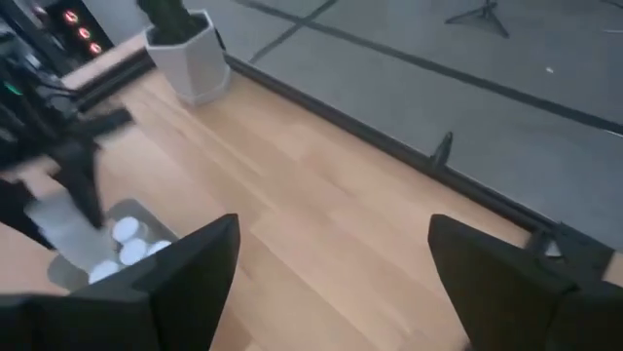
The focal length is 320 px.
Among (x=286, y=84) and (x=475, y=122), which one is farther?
(x=475, y=122)

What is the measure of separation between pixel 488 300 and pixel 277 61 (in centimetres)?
233.0

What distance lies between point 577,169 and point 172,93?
5.585ft

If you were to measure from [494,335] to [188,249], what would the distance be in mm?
79

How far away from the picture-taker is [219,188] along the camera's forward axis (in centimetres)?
53.8

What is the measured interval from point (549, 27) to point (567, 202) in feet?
4.312

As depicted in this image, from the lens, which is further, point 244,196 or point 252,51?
point 252,51

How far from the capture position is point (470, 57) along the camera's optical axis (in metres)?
1.951

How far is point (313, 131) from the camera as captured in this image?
0.580 metres

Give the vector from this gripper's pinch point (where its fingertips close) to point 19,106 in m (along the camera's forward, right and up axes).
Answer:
(0.139, -0.243, 0.073)

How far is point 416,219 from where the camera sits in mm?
454

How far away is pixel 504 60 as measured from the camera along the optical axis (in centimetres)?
188.9

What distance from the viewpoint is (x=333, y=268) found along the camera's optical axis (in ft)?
1.415

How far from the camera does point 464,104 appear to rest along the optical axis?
1.741m

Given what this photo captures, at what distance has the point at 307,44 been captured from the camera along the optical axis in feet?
7.566

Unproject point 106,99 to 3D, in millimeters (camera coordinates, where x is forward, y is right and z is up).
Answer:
(740, -486, 179)

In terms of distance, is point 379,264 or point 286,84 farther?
point 286,84

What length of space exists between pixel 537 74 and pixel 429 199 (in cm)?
184.0

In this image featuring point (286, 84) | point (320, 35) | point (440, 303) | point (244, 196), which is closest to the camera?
point (440, 303)

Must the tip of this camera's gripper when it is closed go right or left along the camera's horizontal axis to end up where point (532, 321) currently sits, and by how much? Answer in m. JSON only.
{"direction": "right", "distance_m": 0.038}

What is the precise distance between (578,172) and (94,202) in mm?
1816

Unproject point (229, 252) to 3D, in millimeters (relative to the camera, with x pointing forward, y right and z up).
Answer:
(90, -24, -22)

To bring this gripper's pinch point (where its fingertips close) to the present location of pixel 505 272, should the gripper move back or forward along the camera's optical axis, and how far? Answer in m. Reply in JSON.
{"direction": "back", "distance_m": 0.035}

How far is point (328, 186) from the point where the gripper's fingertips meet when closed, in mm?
399

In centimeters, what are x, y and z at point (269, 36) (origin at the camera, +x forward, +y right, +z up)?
(245.3, -33.0, 108.7)

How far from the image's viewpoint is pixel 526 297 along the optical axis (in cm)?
6.9

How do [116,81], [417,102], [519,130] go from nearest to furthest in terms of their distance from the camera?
[116,81] → [519,130] → [417,102]
